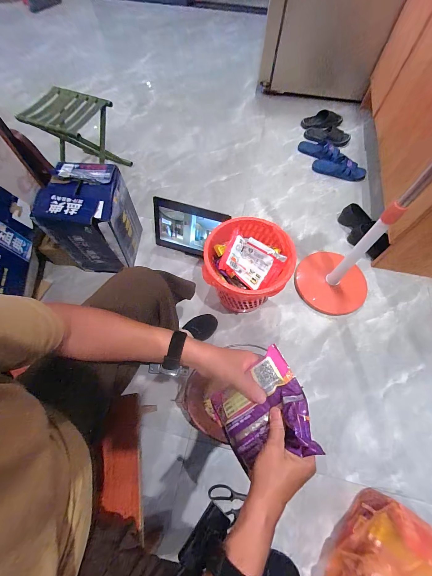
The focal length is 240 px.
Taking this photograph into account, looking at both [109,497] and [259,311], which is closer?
[109,497]

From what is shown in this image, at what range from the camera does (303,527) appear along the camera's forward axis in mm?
676

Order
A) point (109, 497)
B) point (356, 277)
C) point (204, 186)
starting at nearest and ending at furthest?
point (109, 497) < point (356, 277) < point (204, 186)

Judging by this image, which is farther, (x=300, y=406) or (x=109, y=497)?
(x=109, y=497)

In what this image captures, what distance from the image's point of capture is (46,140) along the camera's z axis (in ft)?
5.525

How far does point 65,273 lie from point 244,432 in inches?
40.33

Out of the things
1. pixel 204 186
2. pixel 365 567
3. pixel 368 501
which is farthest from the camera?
pixel 204 186

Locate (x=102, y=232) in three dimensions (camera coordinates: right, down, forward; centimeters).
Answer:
(-35.7, -17.4, 76.9)

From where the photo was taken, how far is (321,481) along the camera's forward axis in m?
0.734

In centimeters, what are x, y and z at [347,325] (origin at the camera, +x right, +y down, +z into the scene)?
(50.0, 14.4, 92.9)

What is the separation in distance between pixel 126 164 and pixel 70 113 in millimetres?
324

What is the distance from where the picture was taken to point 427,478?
72.4 centimetres

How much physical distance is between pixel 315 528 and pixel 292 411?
2.021 feet

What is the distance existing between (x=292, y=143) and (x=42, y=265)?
1473 millimetres

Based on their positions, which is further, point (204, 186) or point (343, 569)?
point (204, 186)

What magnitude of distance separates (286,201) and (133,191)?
81.0 cm

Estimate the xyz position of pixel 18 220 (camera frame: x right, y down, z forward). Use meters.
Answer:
(-0.681, -0.231, 0.841)

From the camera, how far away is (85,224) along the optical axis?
0.729 metres

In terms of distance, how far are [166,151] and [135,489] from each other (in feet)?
5.236

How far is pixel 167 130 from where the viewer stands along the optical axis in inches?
58.62

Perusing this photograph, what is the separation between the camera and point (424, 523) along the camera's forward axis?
604 millimetres

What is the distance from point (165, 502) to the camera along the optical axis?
2.315 feet

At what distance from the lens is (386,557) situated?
54.4cm
